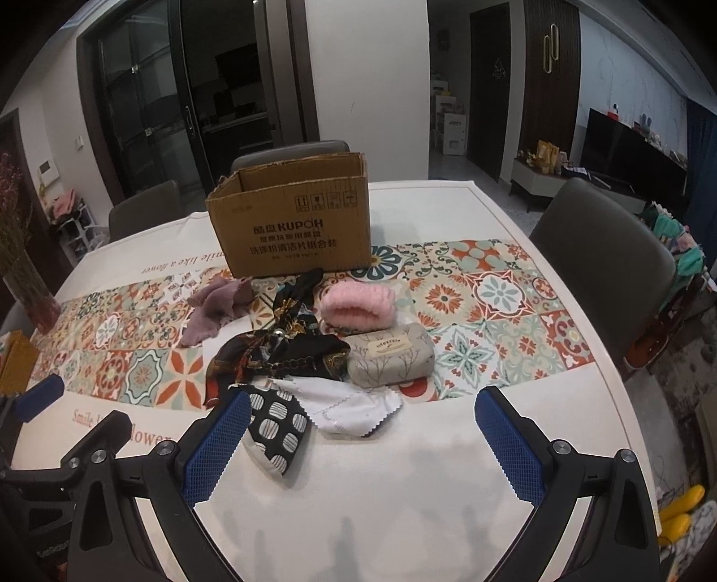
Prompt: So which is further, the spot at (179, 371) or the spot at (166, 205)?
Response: The spot at (166, 205).

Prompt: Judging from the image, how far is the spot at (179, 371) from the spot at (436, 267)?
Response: 0.415 meters.

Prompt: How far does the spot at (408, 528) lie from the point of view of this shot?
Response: 0.190 meters.

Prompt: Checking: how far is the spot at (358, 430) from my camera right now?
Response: 0.245 meters.

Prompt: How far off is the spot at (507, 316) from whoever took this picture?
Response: 0.347 meters.

